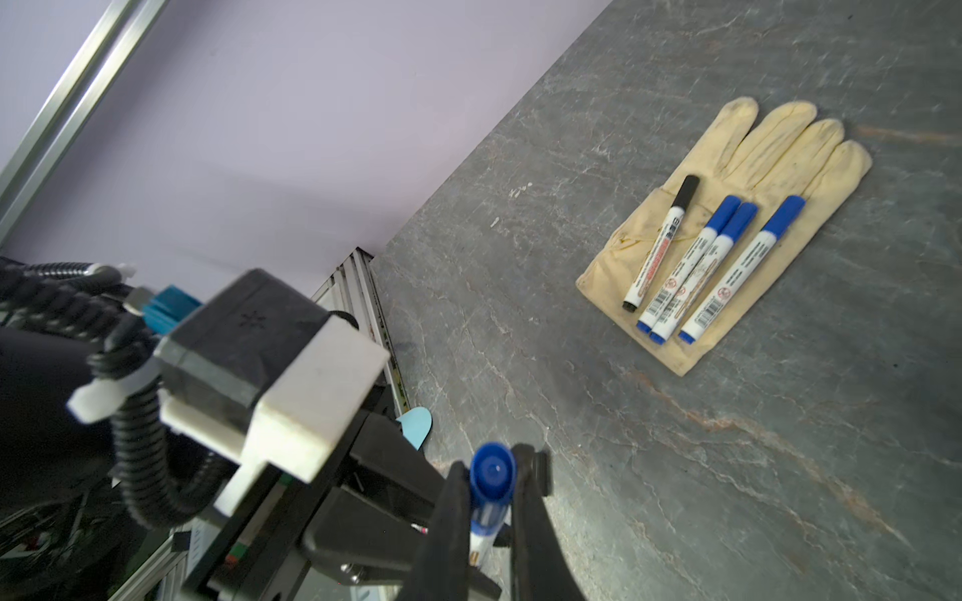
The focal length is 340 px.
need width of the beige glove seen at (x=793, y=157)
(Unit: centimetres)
13.2
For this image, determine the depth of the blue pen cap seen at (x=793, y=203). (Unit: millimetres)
268
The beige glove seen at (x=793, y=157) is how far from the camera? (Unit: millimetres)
290
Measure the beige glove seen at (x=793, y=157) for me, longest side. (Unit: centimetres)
24.4
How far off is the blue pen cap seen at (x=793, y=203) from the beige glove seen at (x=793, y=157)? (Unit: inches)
2.1
